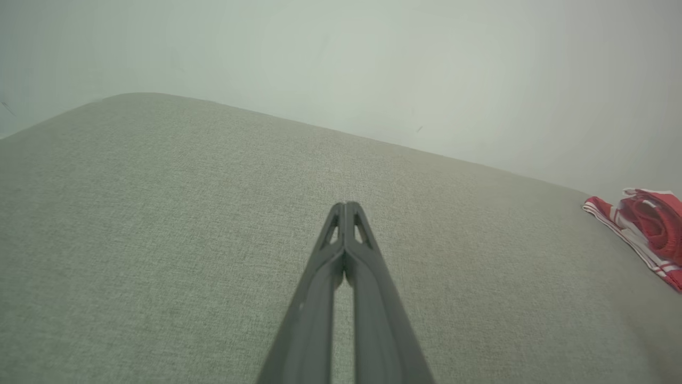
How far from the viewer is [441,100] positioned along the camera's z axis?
615 mm

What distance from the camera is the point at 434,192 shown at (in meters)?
0.35

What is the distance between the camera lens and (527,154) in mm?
692

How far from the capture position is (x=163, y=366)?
0.14 meters

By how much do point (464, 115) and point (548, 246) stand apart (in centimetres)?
42.1

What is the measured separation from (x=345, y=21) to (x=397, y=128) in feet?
0.87

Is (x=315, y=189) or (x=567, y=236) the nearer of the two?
(x=315, y=189)

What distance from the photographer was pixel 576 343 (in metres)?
0.22

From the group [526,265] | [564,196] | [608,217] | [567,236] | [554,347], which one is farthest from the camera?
[564,196]

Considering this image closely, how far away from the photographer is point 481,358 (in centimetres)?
19.2

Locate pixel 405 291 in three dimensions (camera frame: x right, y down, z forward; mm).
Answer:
(54, 76, 219)

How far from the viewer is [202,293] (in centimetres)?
17.7

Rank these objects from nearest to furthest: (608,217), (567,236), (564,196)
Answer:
(567,236) < (608,217) < (564,196)

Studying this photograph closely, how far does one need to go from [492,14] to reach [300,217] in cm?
60.2

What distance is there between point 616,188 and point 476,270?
0.88 metres

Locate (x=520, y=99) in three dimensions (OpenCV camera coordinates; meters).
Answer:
(0.436, -0.253, 0.613)

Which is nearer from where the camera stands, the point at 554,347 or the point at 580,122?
the point at 554,347

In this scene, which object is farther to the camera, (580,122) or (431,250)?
(580,122)

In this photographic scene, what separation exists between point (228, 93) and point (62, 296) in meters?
0.56

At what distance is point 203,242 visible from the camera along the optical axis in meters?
0.21

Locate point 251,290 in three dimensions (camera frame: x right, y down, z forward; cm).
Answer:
(-6.7, 6.5, 18.8)

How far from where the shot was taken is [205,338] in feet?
0.52

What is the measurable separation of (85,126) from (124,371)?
33.1 cm
